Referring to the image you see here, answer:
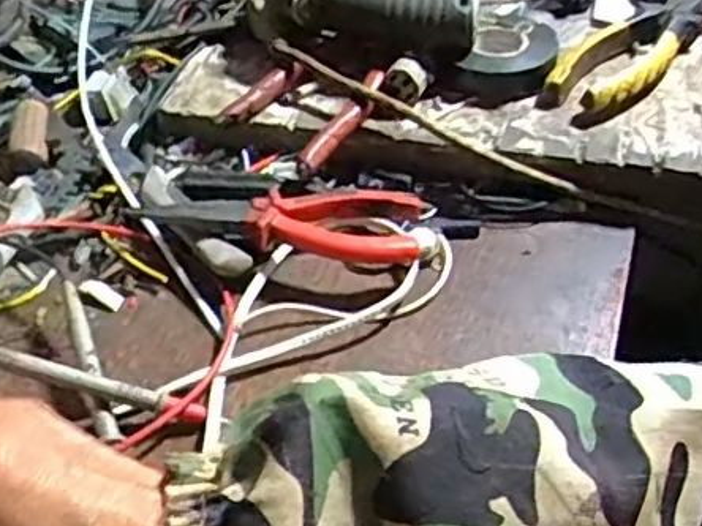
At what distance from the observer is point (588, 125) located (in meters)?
0.52

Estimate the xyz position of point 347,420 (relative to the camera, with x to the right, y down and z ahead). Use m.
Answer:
(-0.001, 0.050, 0.287)

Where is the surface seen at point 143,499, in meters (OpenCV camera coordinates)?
(-0.063, 0.072, 0.277)

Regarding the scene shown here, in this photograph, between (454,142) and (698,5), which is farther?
(698,5)

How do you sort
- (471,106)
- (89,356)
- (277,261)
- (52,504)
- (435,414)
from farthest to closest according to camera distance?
(471,106) → (277,261) → (89,356) → (435,414) → (52,504)

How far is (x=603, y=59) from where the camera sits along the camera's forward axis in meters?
0.57

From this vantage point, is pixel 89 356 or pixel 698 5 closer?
pixel 89 356

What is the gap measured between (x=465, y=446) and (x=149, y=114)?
35.6 centimetres

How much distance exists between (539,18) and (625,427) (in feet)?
1.20

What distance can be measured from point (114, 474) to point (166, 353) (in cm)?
16.8

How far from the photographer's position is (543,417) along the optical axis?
30.6 cm

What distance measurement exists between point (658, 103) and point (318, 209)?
0.21m

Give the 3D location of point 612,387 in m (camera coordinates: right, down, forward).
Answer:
(0.096, 0.046, 0.327)

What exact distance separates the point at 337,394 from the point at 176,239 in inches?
8.51

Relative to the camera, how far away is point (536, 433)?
0.30 meters

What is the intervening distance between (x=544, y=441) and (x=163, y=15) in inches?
19.46

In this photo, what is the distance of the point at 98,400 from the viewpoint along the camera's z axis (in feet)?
1.32

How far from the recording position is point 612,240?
49.1 cm

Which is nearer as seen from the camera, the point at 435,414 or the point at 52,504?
the point at 52,504

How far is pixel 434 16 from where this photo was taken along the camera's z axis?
53.6cm

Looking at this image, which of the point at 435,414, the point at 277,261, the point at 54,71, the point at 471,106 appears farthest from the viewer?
the point at 54,71

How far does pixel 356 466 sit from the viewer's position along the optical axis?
11.24 inches

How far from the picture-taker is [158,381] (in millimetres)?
432
